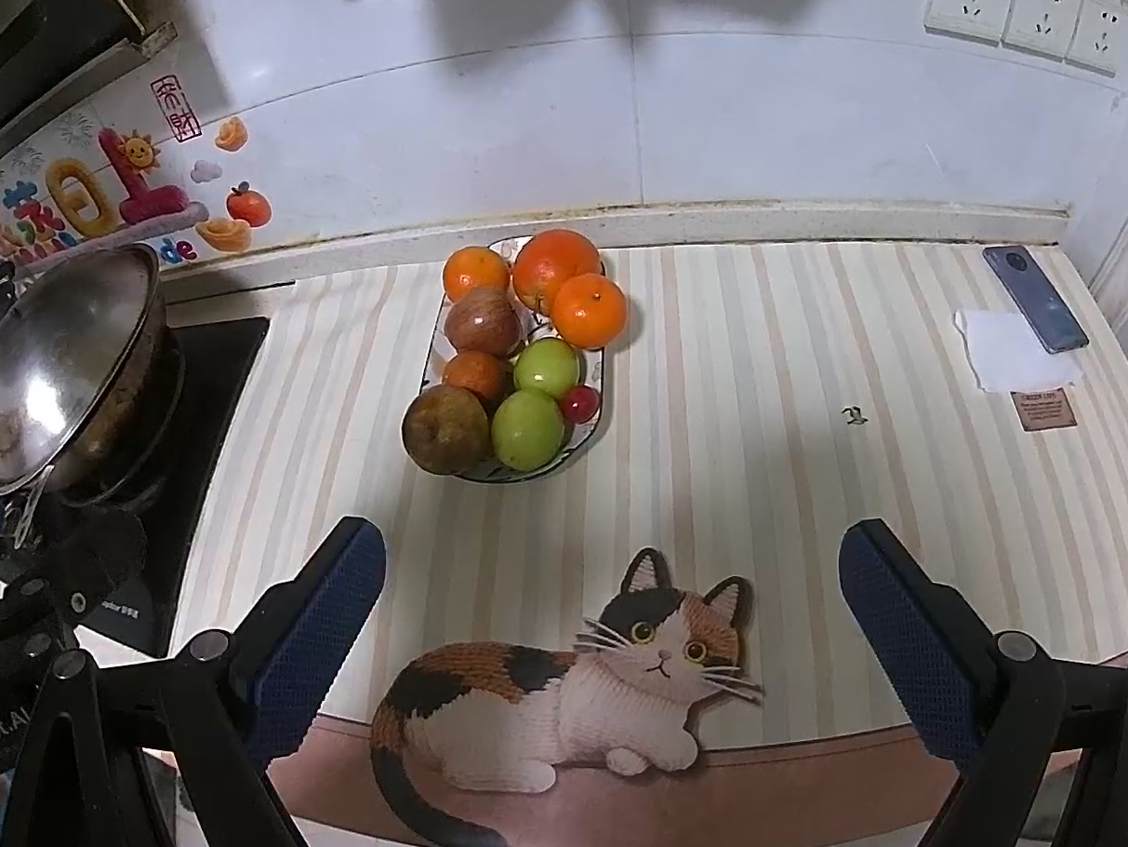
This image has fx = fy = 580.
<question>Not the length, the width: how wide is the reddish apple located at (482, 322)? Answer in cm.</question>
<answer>6.6 cm</answer>
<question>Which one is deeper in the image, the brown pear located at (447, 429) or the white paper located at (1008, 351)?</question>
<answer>The white paper</answer>
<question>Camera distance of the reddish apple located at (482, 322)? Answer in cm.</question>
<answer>46.8 cm</answer>
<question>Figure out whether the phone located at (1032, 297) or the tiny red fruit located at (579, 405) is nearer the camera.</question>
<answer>The tiny red fruit</answer>
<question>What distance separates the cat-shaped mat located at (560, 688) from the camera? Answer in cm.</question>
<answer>34.7 cm</answer>
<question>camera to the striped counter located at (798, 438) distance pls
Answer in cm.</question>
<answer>44.9 cm</answer>
